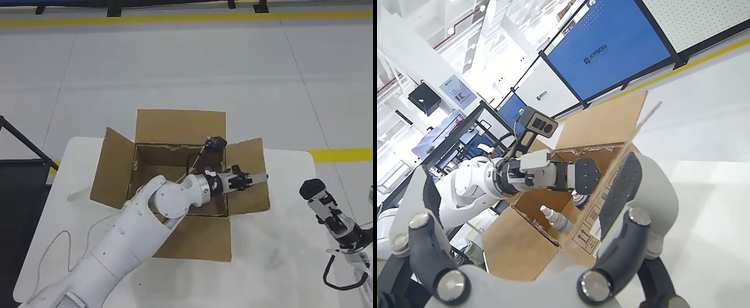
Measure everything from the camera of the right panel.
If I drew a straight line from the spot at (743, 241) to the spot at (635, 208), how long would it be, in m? I get 0.336 metres.
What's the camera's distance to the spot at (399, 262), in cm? It's 6.2 centimetres away.
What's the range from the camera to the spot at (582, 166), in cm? It's about 31.3 centimetres away.
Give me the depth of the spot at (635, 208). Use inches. That's 3.0 inches.
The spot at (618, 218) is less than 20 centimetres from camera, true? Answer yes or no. Yes
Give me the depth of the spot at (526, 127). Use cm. Close to 31.8 centimetres.
